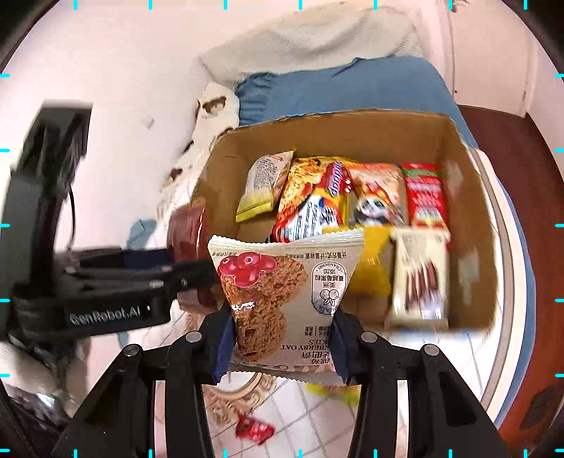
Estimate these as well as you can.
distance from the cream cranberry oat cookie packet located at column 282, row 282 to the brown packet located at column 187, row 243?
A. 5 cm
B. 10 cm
B
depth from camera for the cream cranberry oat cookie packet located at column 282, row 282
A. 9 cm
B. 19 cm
A
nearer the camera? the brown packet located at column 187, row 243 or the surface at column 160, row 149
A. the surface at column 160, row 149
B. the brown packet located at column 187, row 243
B
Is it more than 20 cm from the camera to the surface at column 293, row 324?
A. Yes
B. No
B
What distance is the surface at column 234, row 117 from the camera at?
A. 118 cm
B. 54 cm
A
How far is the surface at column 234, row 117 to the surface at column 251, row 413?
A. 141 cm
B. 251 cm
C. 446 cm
A
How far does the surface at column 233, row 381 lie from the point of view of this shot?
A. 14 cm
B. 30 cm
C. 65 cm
B
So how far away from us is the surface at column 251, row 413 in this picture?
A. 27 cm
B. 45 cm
A
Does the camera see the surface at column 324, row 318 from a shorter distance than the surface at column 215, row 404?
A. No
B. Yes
B
